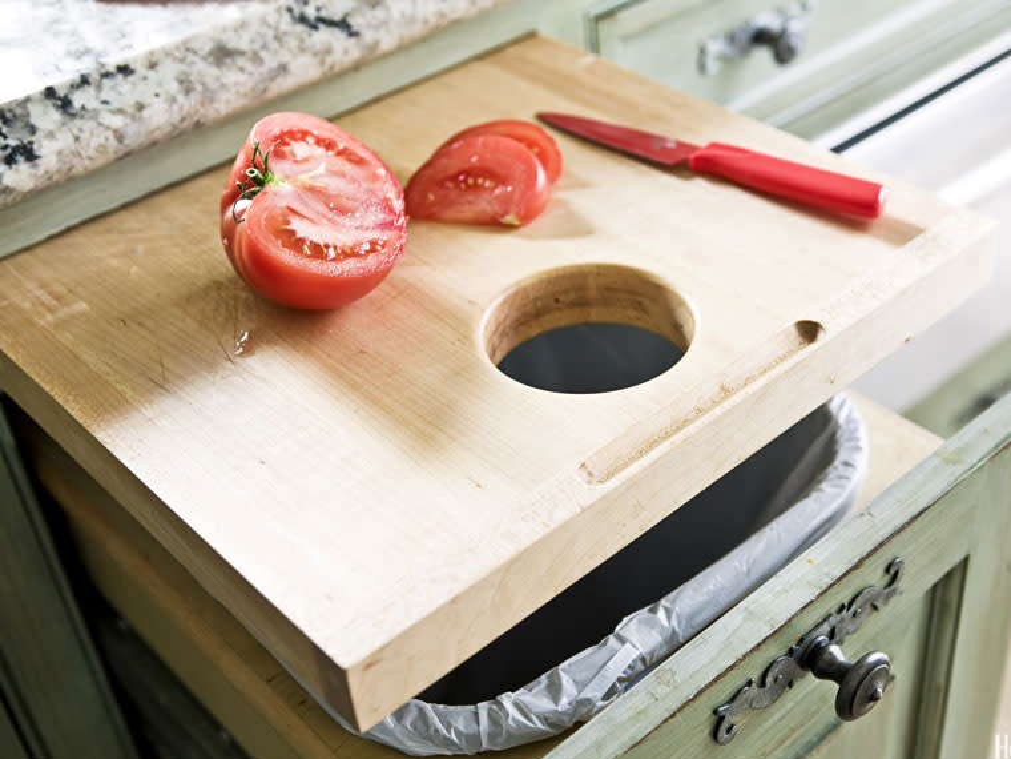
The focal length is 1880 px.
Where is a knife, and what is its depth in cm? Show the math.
Location: (734, 165)
Opposite edges: (538, 115), (883, 203)
Apparent size = sqrt((883 - 538)^2 + (203 - 115)^2) = 356 px
Actual size: about 18.2 cm
Distance = focal length * actual size / apparent size = 1880 * 18.2 / 356 = 96.1 cm
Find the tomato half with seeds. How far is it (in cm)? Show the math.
Location: (310, 213)
Opposite edges: (260, 121), (358, 297)
Apparent size = sqrt((358 - 260)^2 + (297 - 121)^2) = 201 px
Actual size: about 9.5 cm
Distance = focal length * actual size / apparent size = 1880 * 9.5 / 201 = 88.9 cm
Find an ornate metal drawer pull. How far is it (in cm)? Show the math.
Location: (822, 663)
Opposite edges: (715, 739), (903, 571)
Apparent size = sqrt((903 - 715)^2 + (739 - 571)^2) = 252 px
Actual size: about 11.8 cm
Distance = focal length * actual size / apparent size = 1880 * 11.8 / 252 = 88.0 cm
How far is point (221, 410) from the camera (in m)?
0.86
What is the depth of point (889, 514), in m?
0.89
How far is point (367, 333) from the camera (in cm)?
89.9
